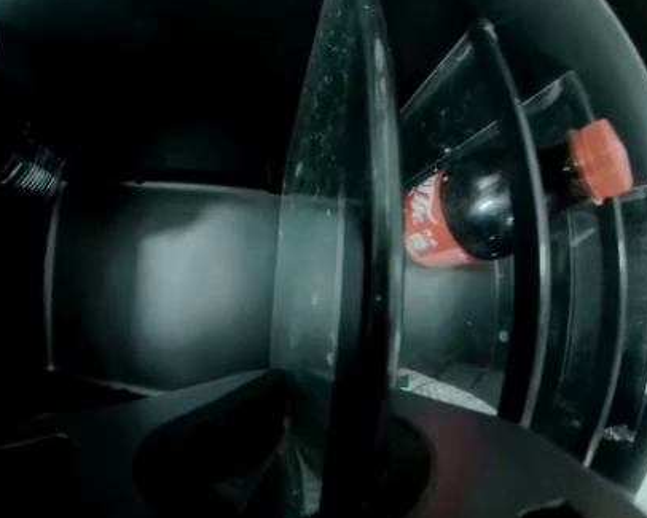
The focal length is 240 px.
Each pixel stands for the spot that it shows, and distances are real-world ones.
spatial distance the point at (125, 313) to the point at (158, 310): 4.8 centimetres
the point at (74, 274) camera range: 22.7 centimetres
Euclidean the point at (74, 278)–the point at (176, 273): 15.6 centimetres
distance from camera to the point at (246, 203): 30.5 centimetres
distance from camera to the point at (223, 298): 28.7 centimetres
